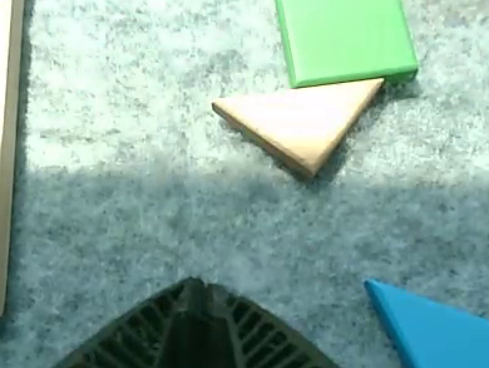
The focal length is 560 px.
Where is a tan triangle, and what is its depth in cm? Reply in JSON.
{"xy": [307, 124], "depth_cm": 15.4}
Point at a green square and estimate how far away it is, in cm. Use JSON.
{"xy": [345, 27], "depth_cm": 16.2}
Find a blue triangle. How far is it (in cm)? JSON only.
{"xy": [452, 346], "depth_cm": 13.8}
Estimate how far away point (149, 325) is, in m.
0.111
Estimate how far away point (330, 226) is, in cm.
15.5
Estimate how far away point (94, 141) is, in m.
0.165
